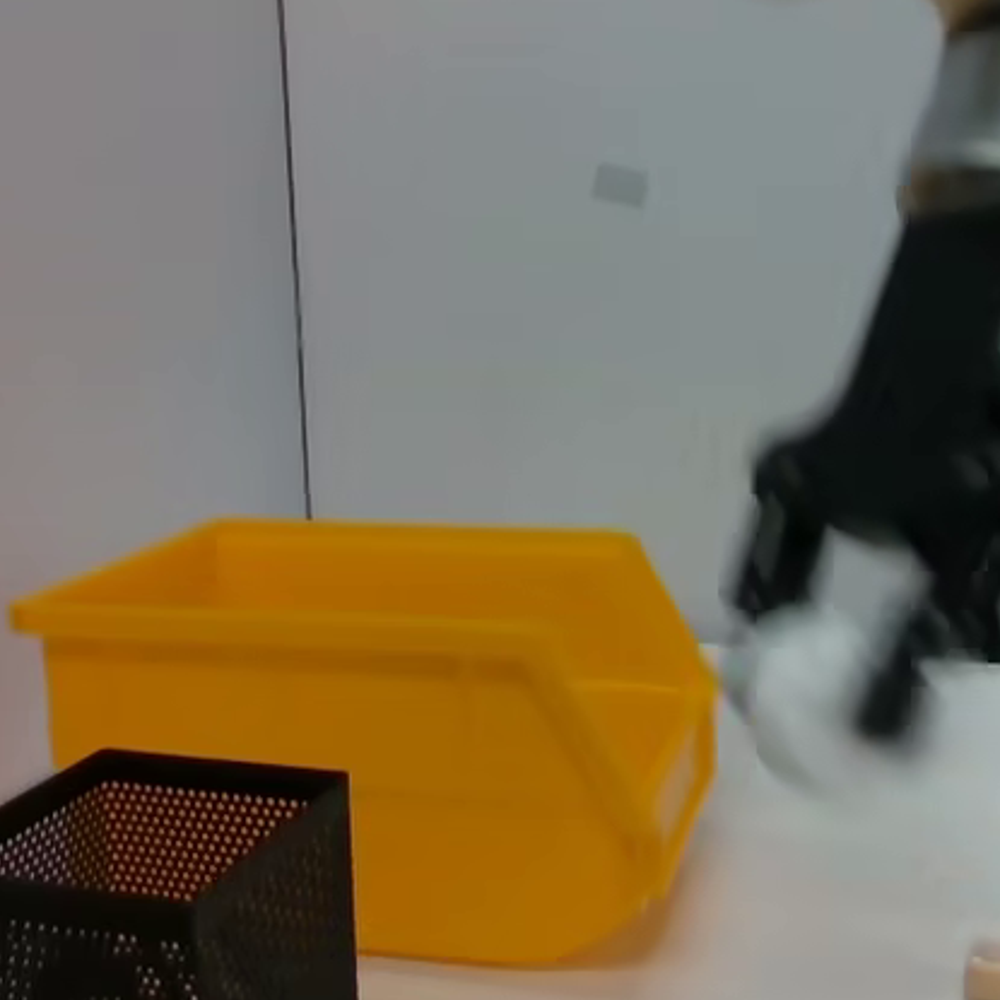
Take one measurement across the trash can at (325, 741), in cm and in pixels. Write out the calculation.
Physical span: about 23.9 cm
Endpoints: (51, 736), (716, 749)
Span in the image = sqrt((716 - 51)^2 + (749 - 736)^2) = 665 px
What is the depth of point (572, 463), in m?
0.87
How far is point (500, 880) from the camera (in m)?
0.48
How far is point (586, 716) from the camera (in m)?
0.45
